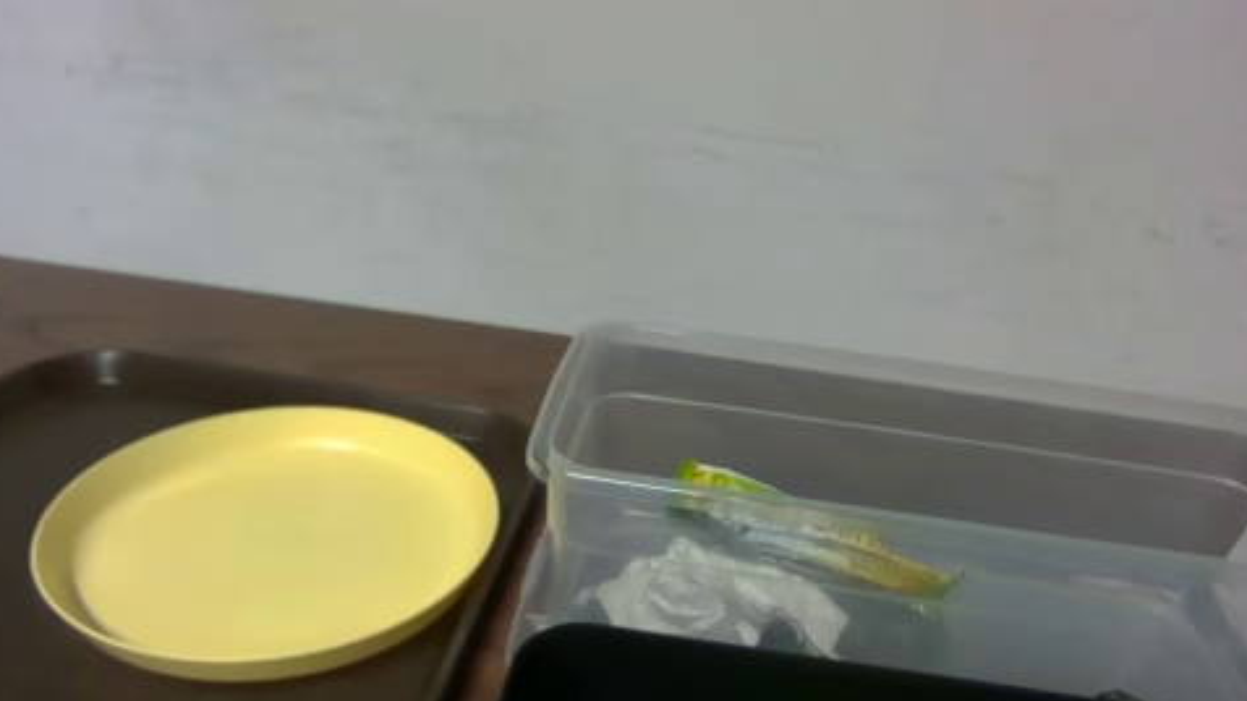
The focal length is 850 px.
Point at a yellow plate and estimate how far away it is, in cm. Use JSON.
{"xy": [270, 537], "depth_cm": 37.8}
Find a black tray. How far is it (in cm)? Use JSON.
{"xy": [626, 694], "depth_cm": 30.4}
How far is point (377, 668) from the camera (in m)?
0.323
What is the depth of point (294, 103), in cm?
55.3
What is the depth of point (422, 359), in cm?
55.5
